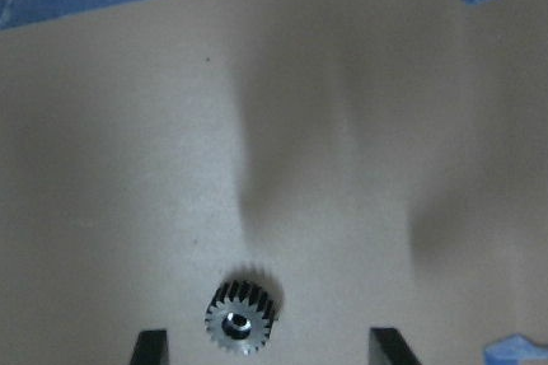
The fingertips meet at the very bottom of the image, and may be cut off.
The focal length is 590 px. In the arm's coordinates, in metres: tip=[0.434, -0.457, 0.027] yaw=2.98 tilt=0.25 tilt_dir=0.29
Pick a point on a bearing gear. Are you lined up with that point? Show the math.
Bearing gear: at (243, 323)
Going straight down, the gripper lands at: (284, 300)
Offset right in the image: about -0.013 m
Offset up in the image: about -0.008 m
Image right, in the arm's axes = (cos(yaw), sin(yaw)) = (cos(2.98), sin(2.98)) = (-0.987, 0.161)
Image up, in the arm's axes = (-sin(yaw), cos(yaw)) = (-0.161, -0.987)
Move = offset right * image right + offset up * image up = -0.013 * (-0.987, 0.161) + (-0.008) * (-0.161, -0.987) = (0.014, 0.006) m
Target = tip + move = (0.434, -0.457) + (0.014, 0.006) = (0.448, -0.451) m
Length of the move = sqrt(0.014^2 + 0.006^2) = 0.015 m
Lined up (within 0.02 m)? 0.015 < 0.02, so yes
